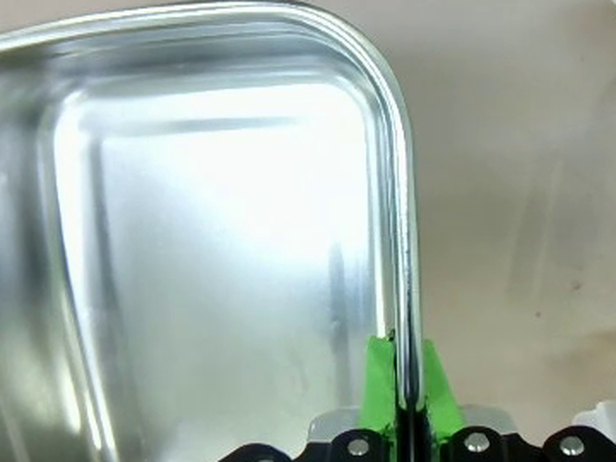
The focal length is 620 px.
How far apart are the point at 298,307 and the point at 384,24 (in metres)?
0.150

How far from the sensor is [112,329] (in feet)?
1.040

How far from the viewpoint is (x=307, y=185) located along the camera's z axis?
0.944ft

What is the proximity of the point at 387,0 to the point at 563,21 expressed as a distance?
0.093 meters

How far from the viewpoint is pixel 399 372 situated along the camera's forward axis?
0.134 m

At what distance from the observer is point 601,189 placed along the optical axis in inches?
11.83

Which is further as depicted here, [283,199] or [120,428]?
[120,428]

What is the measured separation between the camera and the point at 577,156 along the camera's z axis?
0.983ft

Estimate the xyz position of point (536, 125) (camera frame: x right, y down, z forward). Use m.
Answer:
(0.117, -0.054, 0.301)

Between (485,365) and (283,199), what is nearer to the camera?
(283,199)

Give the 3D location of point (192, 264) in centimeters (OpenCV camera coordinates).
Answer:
(-5.8, 1.7, 30.7)

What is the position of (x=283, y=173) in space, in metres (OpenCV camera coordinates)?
(-0.012, -0.027, 0.288)

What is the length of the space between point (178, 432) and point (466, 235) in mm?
193

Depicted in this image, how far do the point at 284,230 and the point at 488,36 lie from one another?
0.468 ft

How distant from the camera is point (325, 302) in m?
0.301

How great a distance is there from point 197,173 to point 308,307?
84 mm

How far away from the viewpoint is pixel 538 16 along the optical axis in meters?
0.290

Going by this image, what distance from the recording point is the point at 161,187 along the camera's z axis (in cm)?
29.5

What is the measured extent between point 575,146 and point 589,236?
4.9 centimetres

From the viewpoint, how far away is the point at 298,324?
0.308 m

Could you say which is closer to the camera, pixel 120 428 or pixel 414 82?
pixel 414 82
